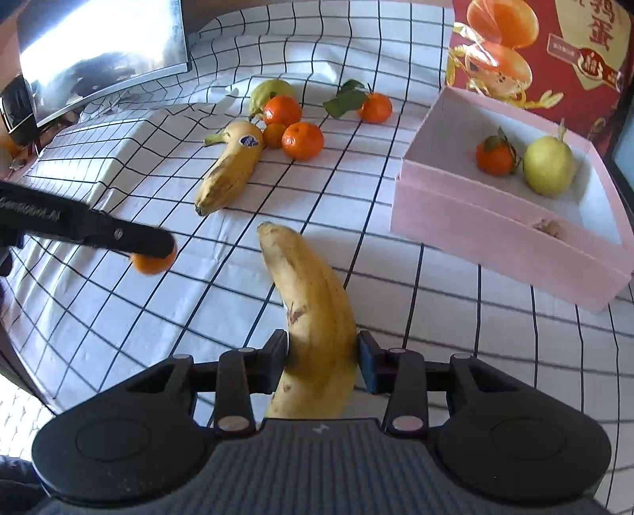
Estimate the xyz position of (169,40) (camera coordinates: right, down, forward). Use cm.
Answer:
(-23.0, -33.8, 30.3)

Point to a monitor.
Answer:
(99,56)

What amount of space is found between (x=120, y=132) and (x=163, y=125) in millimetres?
80

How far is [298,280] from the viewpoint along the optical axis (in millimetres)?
148

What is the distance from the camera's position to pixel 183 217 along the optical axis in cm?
26.2

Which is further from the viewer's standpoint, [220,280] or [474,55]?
[474,55]

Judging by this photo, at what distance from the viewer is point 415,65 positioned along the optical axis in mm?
354

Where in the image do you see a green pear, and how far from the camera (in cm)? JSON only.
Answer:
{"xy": [549, 165], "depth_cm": 21.6}

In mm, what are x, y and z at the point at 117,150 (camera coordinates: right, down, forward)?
(-287, -161, 319)

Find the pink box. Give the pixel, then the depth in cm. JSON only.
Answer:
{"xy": [499, 234], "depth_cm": 17.4}

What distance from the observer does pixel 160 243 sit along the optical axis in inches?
5.99

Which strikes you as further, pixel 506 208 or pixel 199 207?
pixel 199 207

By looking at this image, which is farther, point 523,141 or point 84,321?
point 523,141

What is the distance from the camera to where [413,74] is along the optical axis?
349 millimetres

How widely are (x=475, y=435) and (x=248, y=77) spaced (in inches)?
20.16

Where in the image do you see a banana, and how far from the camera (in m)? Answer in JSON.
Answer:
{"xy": [313, 301], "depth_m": 0.139}

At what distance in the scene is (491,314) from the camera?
0.178m

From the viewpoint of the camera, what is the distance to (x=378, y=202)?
0.251 meters

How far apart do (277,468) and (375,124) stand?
0.379 metres

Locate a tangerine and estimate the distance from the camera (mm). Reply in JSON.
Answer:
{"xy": [494, 155], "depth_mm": 247}

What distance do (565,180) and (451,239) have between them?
16.6cm

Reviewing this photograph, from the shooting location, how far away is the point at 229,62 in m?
0.406
